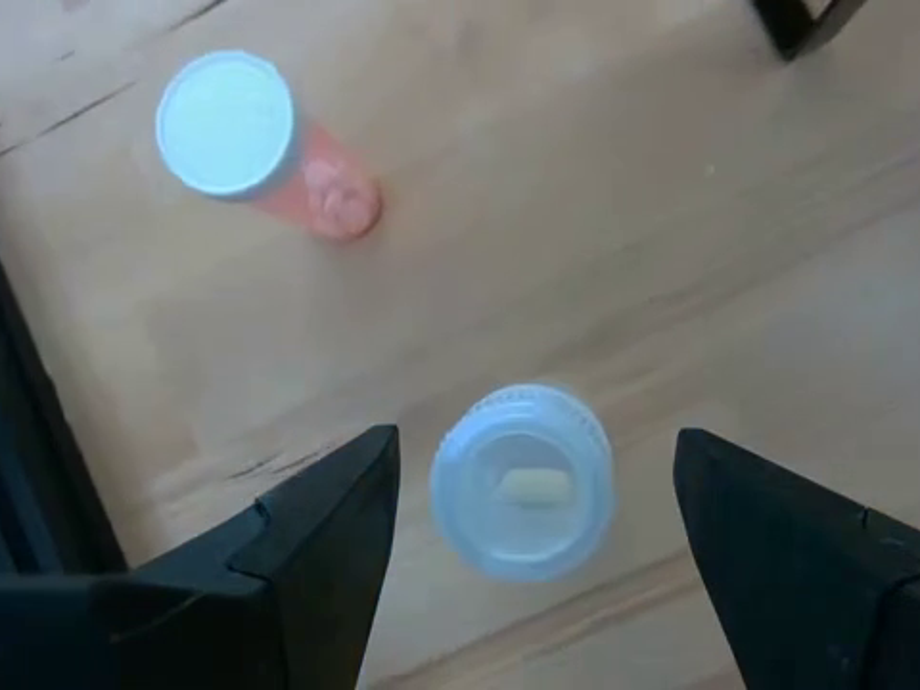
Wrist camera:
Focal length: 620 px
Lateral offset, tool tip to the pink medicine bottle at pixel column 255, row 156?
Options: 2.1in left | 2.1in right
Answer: 2.1in left
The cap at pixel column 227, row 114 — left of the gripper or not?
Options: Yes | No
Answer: Yes
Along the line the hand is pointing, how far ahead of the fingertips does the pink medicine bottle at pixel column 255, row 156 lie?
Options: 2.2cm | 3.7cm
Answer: 2.2cm
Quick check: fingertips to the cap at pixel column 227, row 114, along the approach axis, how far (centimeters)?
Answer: 2.6cm
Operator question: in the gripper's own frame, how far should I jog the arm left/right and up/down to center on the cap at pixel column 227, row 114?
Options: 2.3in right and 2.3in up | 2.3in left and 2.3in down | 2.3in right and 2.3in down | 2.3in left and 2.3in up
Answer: 2.3in left and 2.3in up
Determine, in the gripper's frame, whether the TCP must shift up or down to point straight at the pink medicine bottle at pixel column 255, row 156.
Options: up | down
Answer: up
